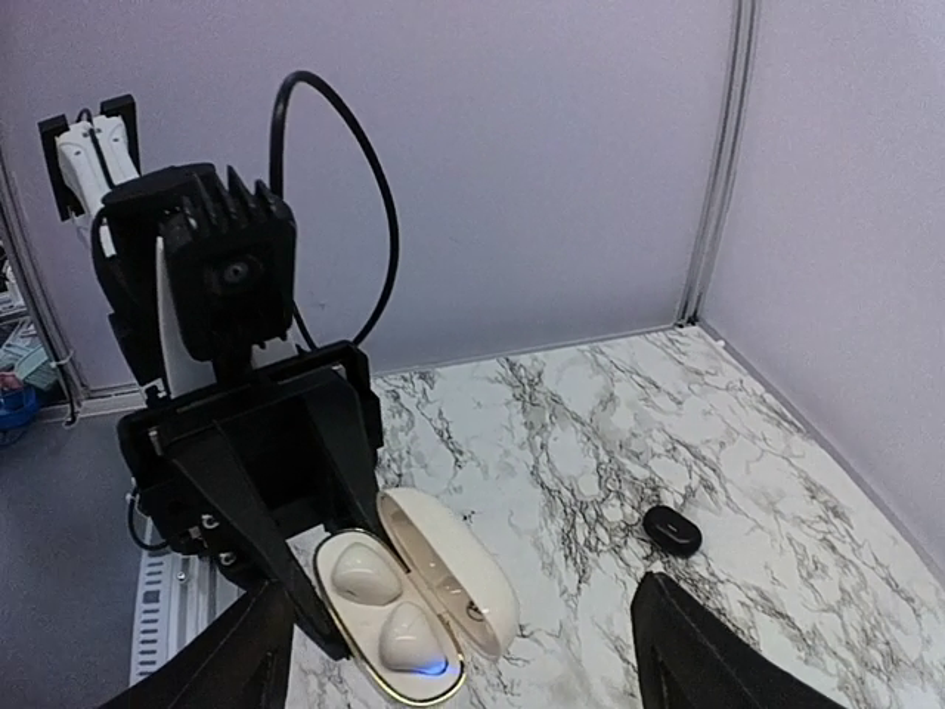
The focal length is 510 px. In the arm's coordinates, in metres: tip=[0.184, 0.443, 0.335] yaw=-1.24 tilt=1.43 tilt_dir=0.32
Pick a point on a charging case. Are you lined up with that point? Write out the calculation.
Charging case: pixel (448, 575)
Spot straight below the gripper: (462, 656)
Error right in the picture ≈ -0.003 m
Error up in the picture ≈ 0.018 m
Picture right, in the arm's axes = (cos(yaw), sin(yaw)) = (cos(-1.24), sin(-1.24)) = (0.325, -0.946)
Picture up, in the arm's axes = (-sin(yaw), cos(yaw)) = (0.946, 0.325)
Move = error right × picture right + error up × picture up = -0.003 × (0.325, -0.946) + 0.018 × (0.946, 0.325) = (0.016, 0.009) m
New position = tip + move = (0.184, 0.443) + (0.016, 0.009) = (0.200, 0.452) m
Distance to move = √(0.016² + 0.009²) = 0.018 m
Lined up (within 0.02 m)? 0.018 < 0.02, so yes
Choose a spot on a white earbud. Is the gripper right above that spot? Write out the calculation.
White earbud: pixel (365, 579)
Spot straight below the gripper: (462, 656)
Error right in the picture ≈ -0.023 m
Error up in the picture ≈ 0.015 m
Picture right, in the arm's axes = (cos(yaw), sin(yaw)) = (cos(-1.24), sin(-1.24)) = (0.325, -0.946)
Picture up, in the arm's axes = (-sin(yaw), cos(yaw)) = (0.946, 0.325)
Move = error right × picture right + error up × picture up = -0.023 × (0.325, -0.946) + 0.015 × (0.946, 0.325) = (0.007, 0.027) m
New position = tip + move = (0.184, 0.443) + (0.007, 0.027) = (0.191, 0.470) m
Distance to move = √(0.007² + 0.027²) = 0.028 m
Lined up (within 0.02 m)? 0.028 ≥ 0.02, so no
